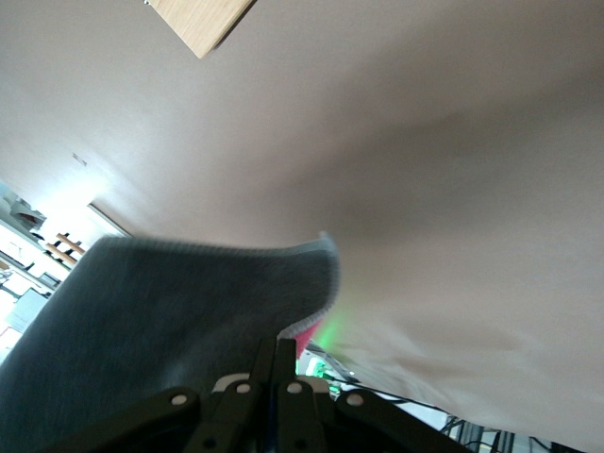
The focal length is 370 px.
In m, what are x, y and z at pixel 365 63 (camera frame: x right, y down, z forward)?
(0.048, -0.128, 0.282)

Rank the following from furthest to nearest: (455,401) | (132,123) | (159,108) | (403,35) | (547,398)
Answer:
1. (455,401)
2. (547,398)
3. (132,123)
4. (159,108)
5. (403,35)

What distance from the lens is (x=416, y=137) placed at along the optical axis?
312mm

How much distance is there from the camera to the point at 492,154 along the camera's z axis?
29.1 centimetres

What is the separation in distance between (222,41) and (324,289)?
0.262 meters

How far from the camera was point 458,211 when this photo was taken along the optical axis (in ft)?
1.164

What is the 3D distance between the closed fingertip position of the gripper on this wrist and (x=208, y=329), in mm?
39

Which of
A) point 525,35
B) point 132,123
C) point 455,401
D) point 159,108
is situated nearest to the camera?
point 525,35

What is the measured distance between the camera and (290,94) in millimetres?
340

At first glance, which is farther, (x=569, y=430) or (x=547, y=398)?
(x=569, y=430)

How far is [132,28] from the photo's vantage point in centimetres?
37.1

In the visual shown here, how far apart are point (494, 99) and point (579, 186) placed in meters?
0.098

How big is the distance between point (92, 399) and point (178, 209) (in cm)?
53.8

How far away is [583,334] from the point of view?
40.7cm

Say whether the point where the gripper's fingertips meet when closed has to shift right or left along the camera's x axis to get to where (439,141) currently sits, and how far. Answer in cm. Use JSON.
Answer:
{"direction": "right", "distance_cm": 12.4}

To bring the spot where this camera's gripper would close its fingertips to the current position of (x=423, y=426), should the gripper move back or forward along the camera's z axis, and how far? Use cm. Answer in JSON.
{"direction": "back", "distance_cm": 6.6}

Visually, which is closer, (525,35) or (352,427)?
(352,427)

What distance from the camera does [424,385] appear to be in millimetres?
773

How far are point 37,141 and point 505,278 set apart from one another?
87.0cm

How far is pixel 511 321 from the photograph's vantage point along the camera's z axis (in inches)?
17.72

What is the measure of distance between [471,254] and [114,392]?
0.354m

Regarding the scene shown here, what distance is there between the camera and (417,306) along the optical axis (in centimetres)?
52.9

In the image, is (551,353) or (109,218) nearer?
(551,353)

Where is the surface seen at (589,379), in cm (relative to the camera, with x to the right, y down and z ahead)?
(36.9, 19.7, 46.9)

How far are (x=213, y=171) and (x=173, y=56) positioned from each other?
0.547 ft

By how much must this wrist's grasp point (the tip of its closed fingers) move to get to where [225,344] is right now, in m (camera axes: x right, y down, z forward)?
(-0.025, -0.006, 0.003)

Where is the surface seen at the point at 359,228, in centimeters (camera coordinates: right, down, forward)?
(6.7, 0.1, 45.0)
